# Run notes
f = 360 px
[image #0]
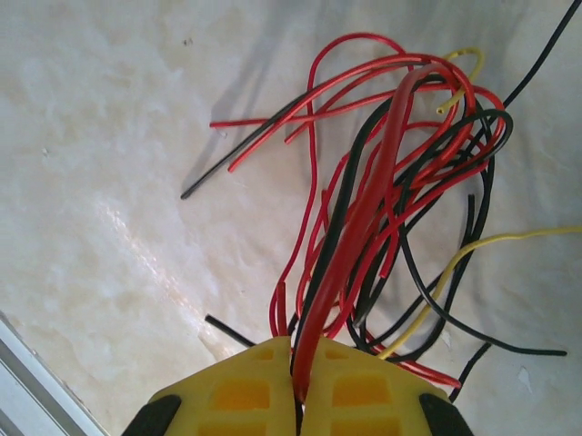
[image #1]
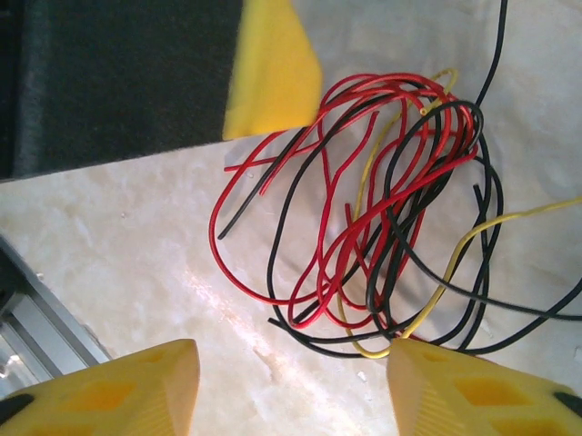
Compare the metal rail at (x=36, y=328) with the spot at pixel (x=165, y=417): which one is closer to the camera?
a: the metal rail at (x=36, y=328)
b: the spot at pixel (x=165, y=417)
b
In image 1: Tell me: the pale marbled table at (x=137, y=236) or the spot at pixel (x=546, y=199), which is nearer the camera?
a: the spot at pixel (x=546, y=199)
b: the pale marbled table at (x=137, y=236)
a
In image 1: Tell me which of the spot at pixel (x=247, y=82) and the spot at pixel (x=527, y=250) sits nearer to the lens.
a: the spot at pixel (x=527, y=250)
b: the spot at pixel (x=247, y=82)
b
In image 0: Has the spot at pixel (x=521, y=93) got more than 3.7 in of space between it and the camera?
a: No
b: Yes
b
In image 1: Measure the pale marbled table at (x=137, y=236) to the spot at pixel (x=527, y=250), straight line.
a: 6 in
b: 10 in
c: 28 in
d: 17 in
b
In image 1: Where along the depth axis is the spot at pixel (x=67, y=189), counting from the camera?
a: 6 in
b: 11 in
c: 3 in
b
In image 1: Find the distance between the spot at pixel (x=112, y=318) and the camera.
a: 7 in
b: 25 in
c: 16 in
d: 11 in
d
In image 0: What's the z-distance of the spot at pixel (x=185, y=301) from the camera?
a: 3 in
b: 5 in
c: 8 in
c
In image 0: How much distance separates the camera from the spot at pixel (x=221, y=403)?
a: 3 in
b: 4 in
a
